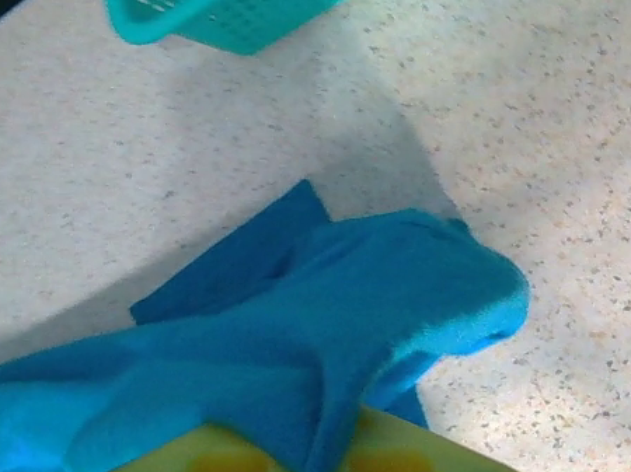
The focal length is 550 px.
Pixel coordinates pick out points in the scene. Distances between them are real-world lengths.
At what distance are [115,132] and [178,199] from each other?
97 mm

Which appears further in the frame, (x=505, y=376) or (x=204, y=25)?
(x=204, y=25)

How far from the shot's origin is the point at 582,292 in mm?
290

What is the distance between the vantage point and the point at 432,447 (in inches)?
2.85

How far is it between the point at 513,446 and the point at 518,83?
0.203 metres

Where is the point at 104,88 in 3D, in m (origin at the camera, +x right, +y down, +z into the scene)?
(-0.183, -0.128, 0.467)

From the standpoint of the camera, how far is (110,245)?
430 millimetres

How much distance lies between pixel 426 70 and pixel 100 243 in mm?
281

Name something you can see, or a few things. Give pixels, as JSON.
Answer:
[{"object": "t-shirt", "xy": [313, 341]}]

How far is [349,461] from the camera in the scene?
0.071 meters

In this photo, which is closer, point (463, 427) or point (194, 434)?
point (194, 434)

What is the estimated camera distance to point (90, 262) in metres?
0.435

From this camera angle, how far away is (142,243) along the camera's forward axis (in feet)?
1.368

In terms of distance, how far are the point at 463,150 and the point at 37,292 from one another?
0.359 metres

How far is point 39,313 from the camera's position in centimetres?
44.8

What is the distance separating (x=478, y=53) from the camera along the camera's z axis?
13.24 inches

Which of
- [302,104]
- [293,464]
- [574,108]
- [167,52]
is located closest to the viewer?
[293,464]

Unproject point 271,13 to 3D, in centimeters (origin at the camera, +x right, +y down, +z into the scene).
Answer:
(-2.9, -14.6, 35.3)
